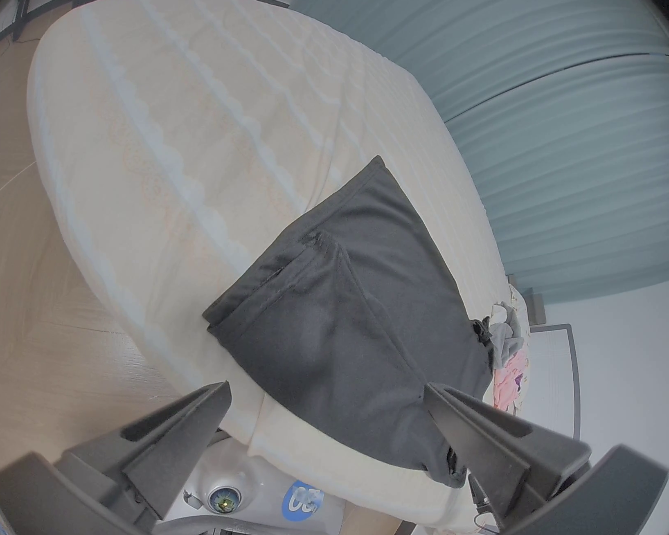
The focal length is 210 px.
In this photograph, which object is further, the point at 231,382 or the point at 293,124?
the point at 293,124

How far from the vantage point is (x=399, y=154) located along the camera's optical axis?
14.34 inches

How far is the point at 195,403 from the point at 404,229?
0.963 ft

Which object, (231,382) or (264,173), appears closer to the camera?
(231,382)

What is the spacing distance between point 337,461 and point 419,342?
17.3 centimetres

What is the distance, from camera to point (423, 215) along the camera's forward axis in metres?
0.364

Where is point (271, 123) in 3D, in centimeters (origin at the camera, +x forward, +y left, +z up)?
(17.8, 5.8, 13.8)

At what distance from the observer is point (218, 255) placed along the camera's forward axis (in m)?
0.127

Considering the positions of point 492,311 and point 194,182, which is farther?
point 492,311

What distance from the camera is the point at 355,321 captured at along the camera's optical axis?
0.185 metres

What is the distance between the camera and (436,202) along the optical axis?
44.0 centimetres

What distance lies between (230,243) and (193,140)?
0.277 ft

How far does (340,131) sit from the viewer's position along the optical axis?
0.253 m

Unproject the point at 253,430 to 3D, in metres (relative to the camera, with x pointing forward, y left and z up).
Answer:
(0.123, 0.059, -0.118)

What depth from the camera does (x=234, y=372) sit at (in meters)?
0.119

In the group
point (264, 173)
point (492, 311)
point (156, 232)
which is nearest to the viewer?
point (156, 232)

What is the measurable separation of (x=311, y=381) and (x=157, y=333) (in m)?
0.111

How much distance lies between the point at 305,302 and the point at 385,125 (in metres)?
0.387

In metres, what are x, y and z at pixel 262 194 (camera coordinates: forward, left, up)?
(0.158, 0.056, 0.058)

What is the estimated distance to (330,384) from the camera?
15.6 cm

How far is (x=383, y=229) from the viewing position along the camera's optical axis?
25.6 cm

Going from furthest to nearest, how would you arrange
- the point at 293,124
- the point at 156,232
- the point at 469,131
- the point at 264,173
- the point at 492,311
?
the point at 469,131 → the point at 492,311 → the point at 293,124 → the point at 264,173 → the point at 156,232

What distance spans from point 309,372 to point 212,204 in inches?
5.44
